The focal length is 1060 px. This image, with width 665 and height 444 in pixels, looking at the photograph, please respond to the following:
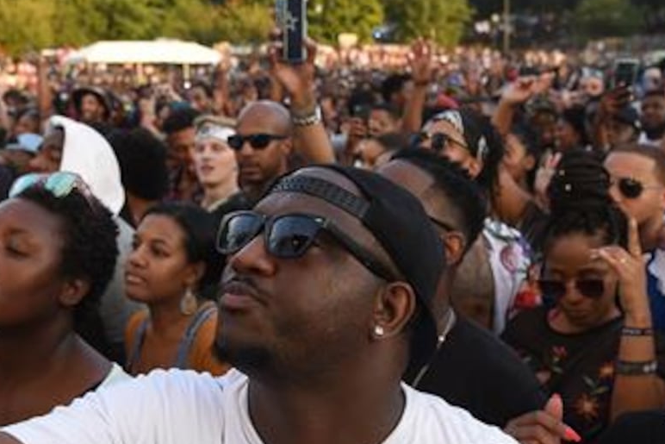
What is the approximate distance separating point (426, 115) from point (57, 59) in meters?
28.4

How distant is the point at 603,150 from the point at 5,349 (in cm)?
571

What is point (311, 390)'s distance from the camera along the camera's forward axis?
2.05 metres

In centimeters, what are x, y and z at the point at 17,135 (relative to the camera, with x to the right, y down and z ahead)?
(-332, -91, 1095)

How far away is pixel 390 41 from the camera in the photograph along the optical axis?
206 feet

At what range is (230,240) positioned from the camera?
2265 mm

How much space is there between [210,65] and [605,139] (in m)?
32.9

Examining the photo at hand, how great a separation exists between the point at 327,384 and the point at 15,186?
2448 millimetres

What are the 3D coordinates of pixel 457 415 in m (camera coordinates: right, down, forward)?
(0.25, 0.38, 2.13)

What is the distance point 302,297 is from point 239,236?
0.71 feet

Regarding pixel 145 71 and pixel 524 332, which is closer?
pixel 524 332

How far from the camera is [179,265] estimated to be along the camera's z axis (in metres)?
4.14

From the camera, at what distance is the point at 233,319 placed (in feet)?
6.98

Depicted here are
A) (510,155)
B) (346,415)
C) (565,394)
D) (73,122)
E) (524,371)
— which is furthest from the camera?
(510,155)

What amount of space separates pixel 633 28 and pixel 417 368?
262 feet

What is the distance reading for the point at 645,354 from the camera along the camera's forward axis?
347 cm

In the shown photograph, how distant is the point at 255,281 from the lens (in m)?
2.16

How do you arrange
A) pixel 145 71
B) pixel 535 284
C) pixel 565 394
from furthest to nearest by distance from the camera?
pixel 145 71 → pixel 535 284 → pixel 565 394

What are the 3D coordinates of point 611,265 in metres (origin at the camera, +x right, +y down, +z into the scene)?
(0.93, 0.15, 3.64)

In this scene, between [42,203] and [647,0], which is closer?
[42,203]

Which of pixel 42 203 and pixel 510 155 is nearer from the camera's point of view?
pixel 42 203

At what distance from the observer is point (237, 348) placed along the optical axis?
208 cm

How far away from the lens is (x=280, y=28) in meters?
5.58
